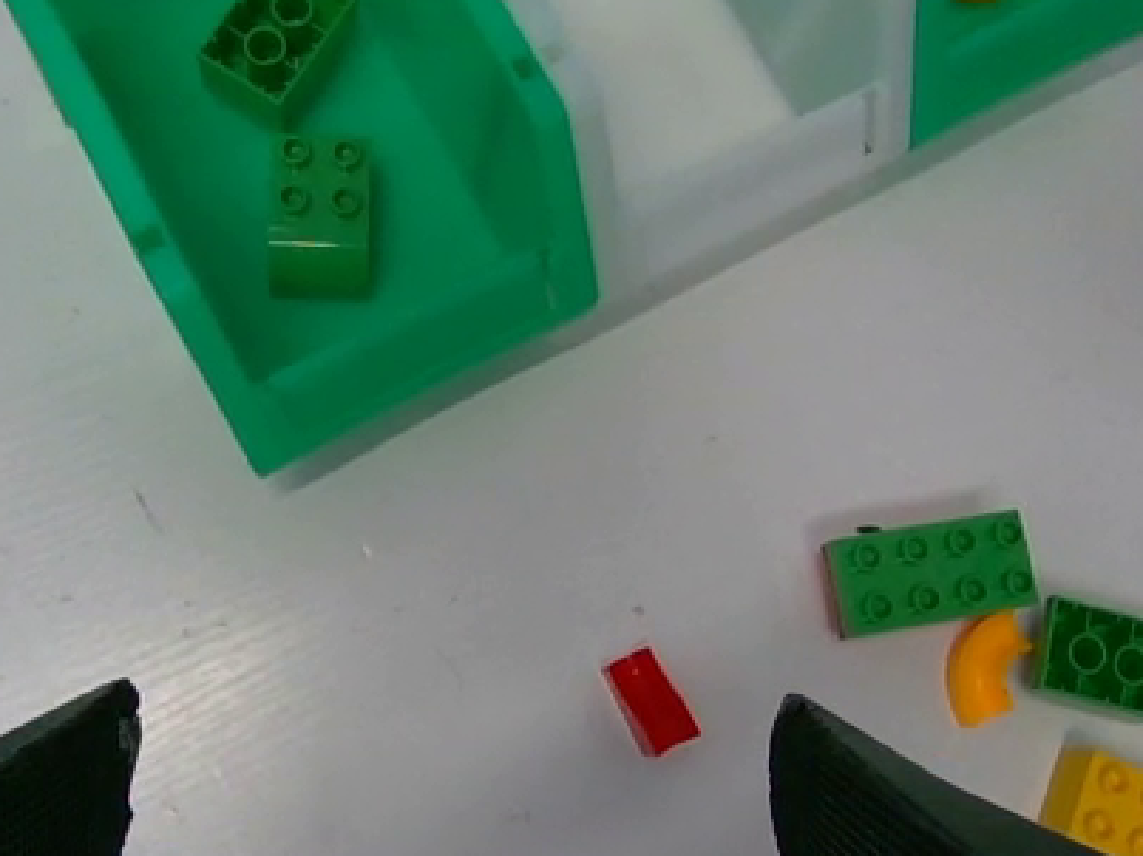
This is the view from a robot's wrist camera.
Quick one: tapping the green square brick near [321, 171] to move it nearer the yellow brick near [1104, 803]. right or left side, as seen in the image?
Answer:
Left.
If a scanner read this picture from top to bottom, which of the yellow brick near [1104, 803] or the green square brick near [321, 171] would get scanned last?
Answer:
The yellow brick.
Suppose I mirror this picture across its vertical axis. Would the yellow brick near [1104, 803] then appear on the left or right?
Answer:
Left.
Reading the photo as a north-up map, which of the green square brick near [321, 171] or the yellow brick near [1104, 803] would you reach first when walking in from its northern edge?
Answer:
The green square brick.
